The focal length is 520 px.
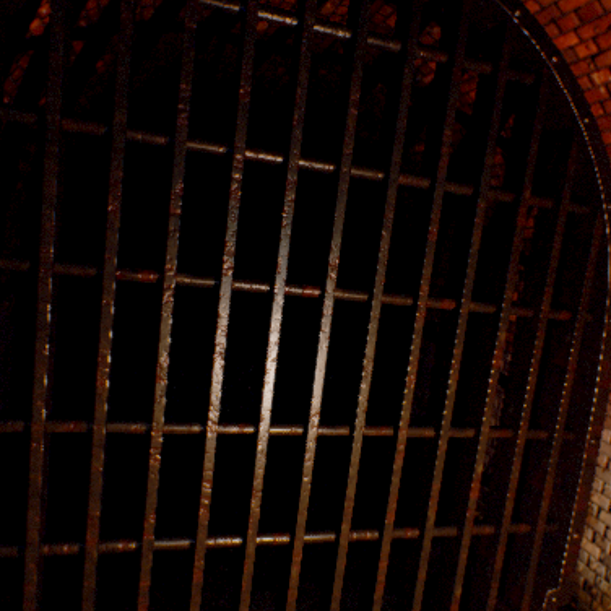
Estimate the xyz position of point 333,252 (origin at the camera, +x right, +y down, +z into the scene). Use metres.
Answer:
(0.16, -0.30, 3.00)

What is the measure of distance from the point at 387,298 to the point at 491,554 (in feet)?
6.78

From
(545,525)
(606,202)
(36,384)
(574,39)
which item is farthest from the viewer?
(545,525)

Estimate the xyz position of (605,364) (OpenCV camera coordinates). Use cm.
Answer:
(207, 42, 357)

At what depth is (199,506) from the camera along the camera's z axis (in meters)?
3.03

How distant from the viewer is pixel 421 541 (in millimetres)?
3462

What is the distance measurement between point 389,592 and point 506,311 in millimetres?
2825

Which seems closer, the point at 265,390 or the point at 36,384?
the point at 36,384

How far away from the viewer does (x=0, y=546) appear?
2.83m

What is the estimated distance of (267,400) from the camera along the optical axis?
3.02 m

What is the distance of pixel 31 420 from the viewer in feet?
9.11

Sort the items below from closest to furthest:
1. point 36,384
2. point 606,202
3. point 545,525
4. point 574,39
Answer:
point 36,384
point 574,39
point 606,202
point 545,525

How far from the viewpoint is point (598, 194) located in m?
3.38

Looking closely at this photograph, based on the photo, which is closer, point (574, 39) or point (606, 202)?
point (574, 39)

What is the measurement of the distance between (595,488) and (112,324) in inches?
135

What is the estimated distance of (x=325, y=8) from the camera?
3.67 meters

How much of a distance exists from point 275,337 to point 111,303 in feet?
2.95

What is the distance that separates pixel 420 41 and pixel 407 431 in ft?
9.33

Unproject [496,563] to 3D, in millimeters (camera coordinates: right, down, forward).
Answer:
(1353, 1833, 3634)

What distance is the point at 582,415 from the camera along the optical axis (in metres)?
3.68

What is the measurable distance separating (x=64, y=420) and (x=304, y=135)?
576cm

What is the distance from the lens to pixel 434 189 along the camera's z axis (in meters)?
3.10

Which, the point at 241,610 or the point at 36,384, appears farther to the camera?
the point at 241,610
